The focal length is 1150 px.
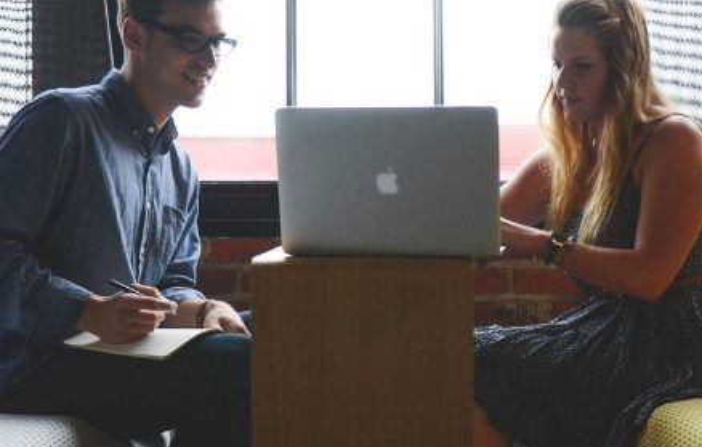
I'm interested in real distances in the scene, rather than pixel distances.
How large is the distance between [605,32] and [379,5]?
38.2 inches

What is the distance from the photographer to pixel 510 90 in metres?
2.97

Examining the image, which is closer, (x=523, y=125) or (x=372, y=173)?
(x=372, y=173)

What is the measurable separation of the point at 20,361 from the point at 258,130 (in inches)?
49.7

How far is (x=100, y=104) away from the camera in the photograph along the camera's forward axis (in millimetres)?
2026

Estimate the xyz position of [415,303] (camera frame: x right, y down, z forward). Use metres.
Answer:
(0.10, 0.12, 1.75)

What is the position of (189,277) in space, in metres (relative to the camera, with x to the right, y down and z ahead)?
(-0.32, 0.11, 2.32)

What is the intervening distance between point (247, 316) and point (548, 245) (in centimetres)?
77

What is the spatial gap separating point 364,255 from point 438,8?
137 cm

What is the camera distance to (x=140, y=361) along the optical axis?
1.86m

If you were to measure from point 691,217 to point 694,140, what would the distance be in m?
0.15

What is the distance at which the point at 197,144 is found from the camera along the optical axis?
9.76 feet

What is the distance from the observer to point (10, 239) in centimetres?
184

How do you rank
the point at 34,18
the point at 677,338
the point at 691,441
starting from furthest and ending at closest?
the point at 34,18, the point at 677,338, the point at 691,441

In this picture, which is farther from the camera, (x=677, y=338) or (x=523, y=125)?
(x=523, y=125)

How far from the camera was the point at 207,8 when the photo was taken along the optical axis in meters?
2.06

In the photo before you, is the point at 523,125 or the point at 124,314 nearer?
the point at 124,314

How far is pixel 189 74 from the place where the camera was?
208cm

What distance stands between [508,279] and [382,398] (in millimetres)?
1184

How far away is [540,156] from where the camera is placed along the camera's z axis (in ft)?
8.03

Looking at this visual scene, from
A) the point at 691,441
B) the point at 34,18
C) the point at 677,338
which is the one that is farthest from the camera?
the point at 34,18

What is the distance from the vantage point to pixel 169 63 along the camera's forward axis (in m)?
2.07

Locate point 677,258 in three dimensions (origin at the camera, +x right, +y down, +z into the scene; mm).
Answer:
(566, 61, 2004)
